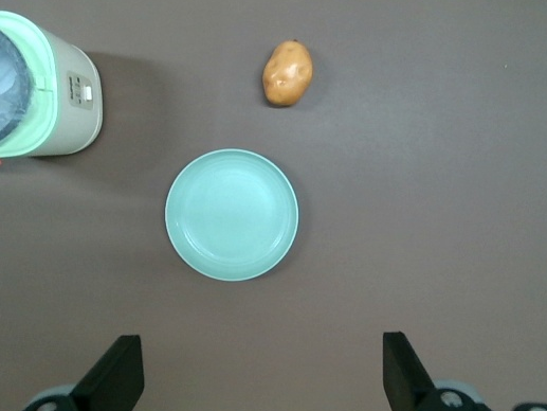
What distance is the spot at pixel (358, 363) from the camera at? About 0.661m from the camera.
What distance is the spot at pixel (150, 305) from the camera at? About 0.657m from the camera.
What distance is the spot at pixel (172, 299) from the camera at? About 0.655m from the camera.
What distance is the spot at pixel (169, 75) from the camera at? About 0.615m from the camera.
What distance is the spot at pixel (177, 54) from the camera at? About 0.611m from the camera.
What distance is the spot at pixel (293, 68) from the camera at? About 0.555m from the camera.
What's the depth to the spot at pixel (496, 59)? 0.598m, roughly.
